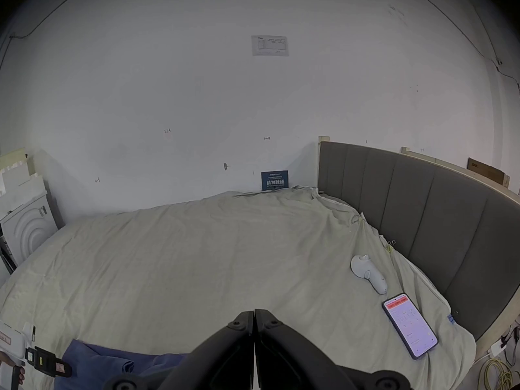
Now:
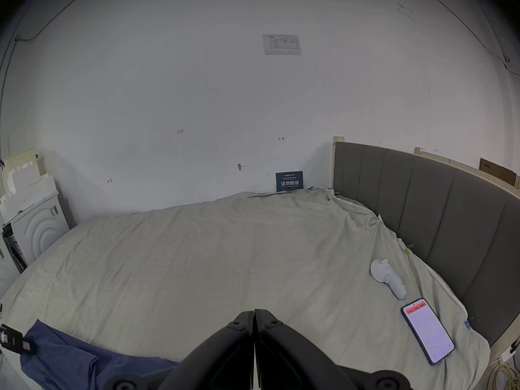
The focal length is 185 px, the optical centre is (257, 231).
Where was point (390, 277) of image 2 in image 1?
[370, 272]
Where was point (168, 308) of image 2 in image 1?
[152, 304]
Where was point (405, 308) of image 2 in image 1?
[386, 303]
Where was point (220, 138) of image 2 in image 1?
[206, 138]
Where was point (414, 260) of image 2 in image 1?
[396, 256]
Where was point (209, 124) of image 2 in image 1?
[196, 124]
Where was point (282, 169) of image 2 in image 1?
[267, 169]
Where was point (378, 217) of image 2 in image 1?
[360, 214]
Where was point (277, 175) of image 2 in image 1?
[263, 174]
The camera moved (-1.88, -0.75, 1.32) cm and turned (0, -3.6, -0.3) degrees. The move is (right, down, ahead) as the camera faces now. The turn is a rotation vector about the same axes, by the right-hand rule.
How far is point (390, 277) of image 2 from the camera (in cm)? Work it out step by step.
In image 1: (370, 272)
Lens distortion: too large to triangulate
Estimated depth ≈ 38.2 cm
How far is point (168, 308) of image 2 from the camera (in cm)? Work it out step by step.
In image 1: (152, 304)
Lens distortion: too large to triangulate
Estimated depth ≈ 40.3 cm
